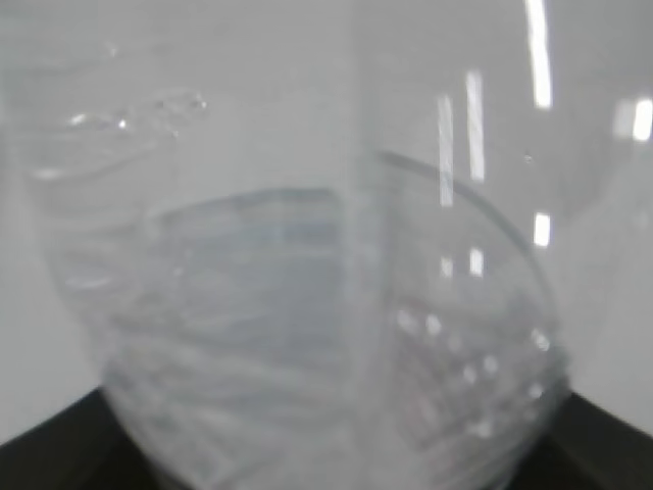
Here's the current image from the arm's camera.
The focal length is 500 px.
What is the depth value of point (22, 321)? From the lens, point (22, 321) is about 0.397 m away.
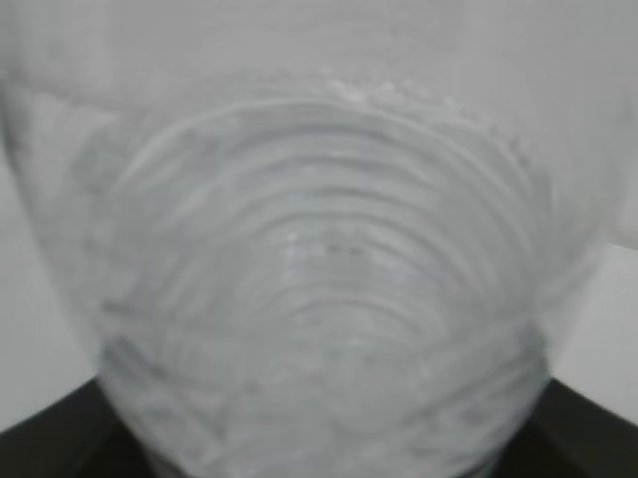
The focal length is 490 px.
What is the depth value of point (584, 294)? From the lens, point (584, 294) is about 0.349 m away.
